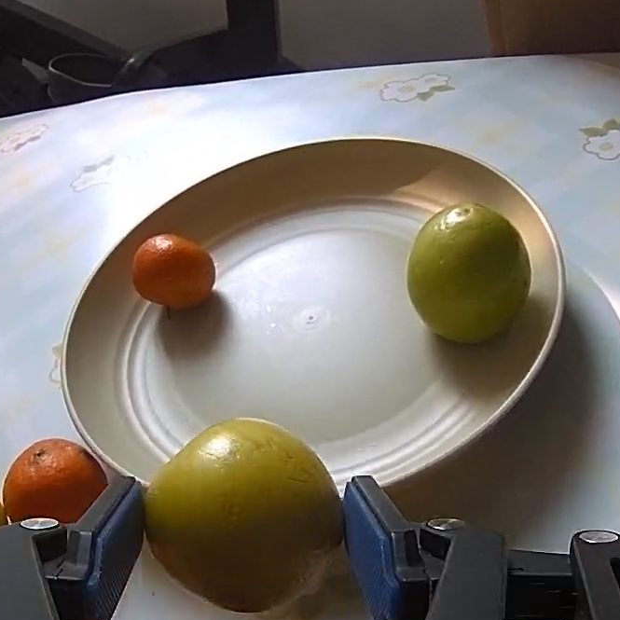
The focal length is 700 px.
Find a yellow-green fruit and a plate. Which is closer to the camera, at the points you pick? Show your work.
Yellow-green fruit: at (244, 518), depth: about 12.1 cm
Plate: at (491, 416), depth: about 19.1 cm
Comparison: 12.1 < 19.1
Closer: yellow-green fruit
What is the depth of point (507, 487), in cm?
19.8
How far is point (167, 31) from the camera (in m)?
1.122
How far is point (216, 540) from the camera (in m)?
0.121
